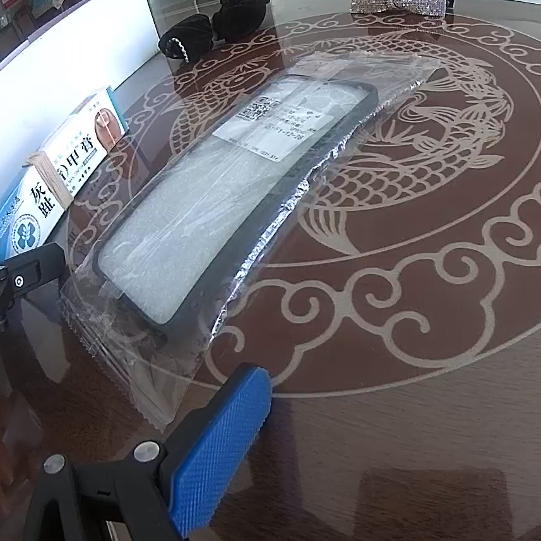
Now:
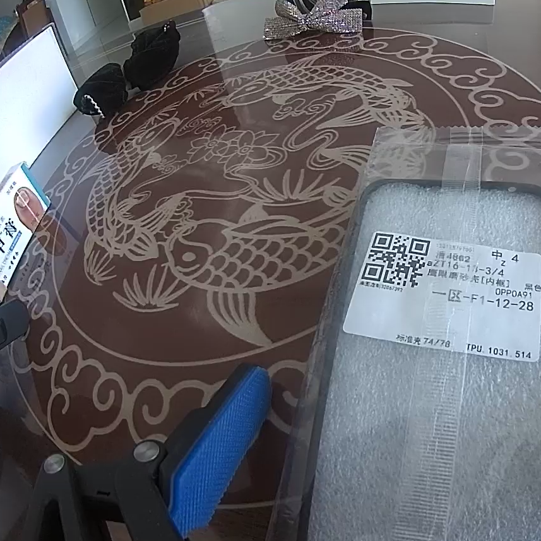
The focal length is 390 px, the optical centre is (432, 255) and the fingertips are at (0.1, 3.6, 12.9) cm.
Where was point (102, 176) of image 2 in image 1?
[187, 109]
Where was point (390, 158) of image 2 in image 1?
[473, 121]
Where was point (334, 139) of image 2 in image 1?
[422, 99]
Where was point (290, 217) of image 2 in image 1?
[382, 155]
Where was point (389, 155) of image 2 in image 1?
[473, 118]
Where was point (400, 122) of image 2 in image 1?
[482, 94]
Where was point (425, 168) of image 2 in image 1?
[504, 132]
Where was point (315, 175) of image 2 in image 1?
[405, 125]
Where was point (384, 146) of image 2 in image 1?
[468, 110]
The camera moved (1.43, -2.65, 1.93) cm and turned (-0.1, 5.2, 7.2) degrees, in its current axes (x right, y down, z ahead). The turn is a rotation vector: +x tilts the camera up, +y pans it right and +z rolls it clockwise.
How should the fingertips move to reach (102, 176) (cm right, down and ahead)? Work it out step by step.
Match in image 1: (187, 109)
Lens distortion: too large to triangulate
Depth ~ 18.0 cm
Right of the camera ~ -21.3 cm
Down from the camera ~ -5.1 cm
Offset = (right, down, depth) - fingertips = (-21.3, -5.1, 18.0) - (0.1, 3.6, 12.9) = (-21.4, -8.7, 5.1) cm
Between the fingers? no
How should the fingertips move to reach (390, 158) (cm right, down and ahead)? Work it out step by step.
Match in image 1: (473, 121)
Lens distortion: too large to triangulate
Depth ~ 15.9 cm
Right of the camera ~ -1.8 cm
Down from the camera ~ -4.1 cm
Offset = (right, down, depth) - fingertips = (-1.8, -4.1, 15.9) - (0.1, 3.6, 12.9) = (-1.9, -7.7, 3.0) cm
Between the fingers? no
